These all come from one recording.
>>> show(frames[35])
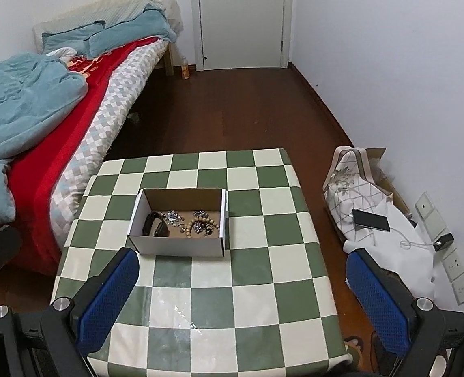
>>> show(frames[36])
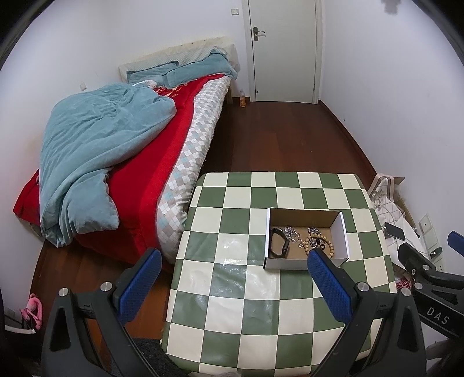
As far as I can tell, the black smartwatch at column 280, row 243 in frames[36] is 41 cm from the camera.
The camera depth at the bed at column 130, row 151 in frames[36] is 60 cm.
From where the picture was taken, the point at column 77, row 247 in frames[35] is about 50 cm away.
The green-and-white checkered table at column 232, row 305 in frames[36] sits 33 cm from the camera.
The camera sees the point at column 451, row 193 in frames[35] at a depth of 60 cm.
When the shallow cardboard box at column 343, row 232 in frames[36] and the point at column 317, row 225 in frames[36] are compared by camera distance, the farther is the point at column 317, row 225 in frames[36].
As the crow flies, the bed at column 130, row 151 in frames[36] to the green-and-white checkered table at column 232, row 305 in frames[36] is 63 cm.
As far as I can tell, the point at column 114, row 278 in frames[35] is 9 cm from the camera.
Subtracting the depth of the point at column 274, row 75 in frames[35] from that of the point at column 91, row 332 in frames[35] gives -220 cm.
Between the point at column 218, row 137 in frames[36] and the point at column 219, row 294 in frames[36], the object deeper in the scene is the point at column 218, row 137 in frames[36].
